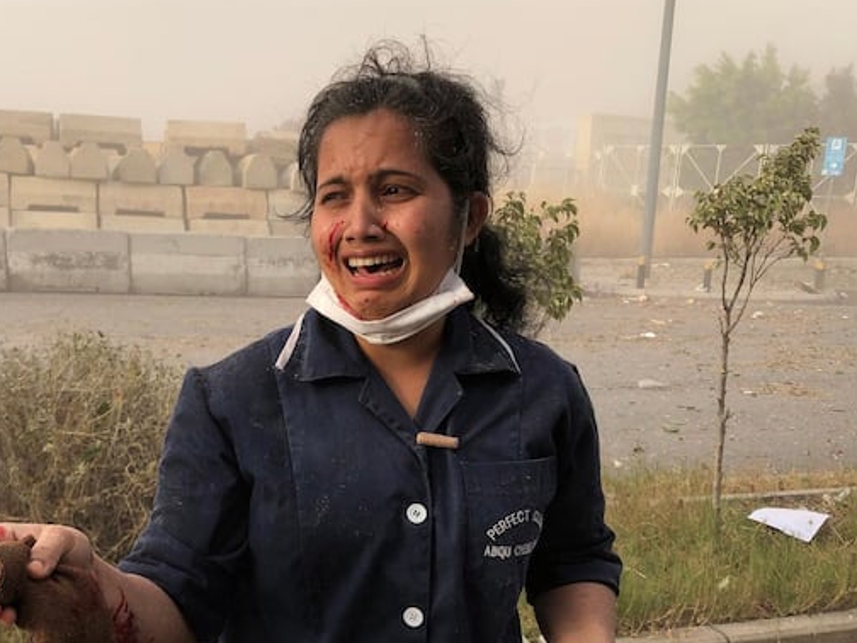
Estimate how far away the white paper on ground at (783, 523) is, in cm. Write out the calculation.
Edge pixels: (750, 513), (821, 530)
True size ~ 34.4 cm
Apparent size = sqrt((821 - 750)**2 + (530 - 513)**2) = 73 px
Focal length ~ 1040 px
Depth = focal length * true size / apparent size = 1040 * 34.4 / 73 = 490.1 cm
